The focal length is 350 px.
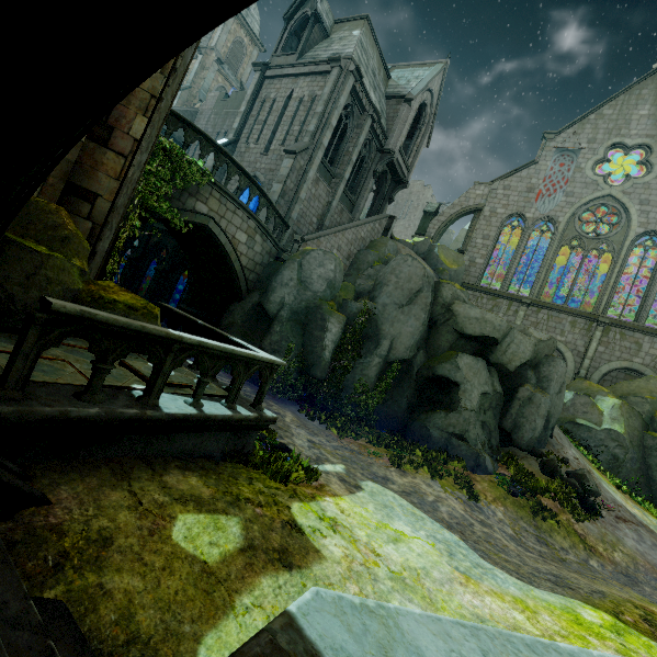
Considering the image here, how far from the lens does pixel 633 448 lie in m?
19.3

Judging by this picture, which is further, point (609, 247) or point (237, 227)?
point (609, 247)

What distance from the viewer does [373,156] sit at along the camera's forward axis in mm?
26585

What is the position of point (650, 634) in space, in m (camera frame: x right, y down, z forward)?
(5.54, 5.26, 6.11)

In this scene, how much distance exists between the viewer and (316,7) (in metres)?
22.8

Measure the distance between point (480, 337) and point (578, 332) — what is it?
596 inches

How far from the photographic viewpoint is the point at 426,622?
243 cm

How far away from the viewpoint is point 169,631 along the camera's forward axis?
2574 mm

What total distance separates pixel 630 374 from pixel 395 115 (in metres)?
24.6

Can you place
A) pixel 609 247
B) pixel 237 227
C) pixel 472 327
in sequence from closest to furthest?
pixel 237 227 → pixel 472 327 → pixel 609 247

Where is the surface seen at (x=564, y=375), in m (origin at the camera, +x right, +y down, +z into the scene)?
(11.44, 2.29, 17.25)

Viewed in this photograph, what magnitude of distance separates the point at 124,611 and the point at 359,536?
378 centimetres

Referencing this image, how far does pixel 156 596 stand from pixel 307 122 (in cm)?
2376

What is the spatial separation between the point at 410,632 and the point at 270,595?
5.60 feet

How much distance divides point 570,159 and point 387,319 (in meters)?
24.9

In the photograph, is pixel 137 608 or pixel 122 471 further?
pixel 122 471

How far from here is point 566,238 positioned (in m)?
27.8

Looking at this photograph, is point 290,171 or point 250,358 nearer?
point 250,358

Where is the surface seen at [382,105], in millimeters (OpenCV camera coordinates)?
(3986, -16549, 26314)

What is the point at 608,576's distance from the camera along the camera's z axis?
413 inches

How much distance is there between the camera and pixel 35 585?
2.33 m

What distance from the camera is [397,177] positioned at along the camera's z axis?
29523 millimetres

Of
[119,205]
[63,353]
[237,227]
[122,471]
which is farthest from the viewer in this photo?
[237,227]
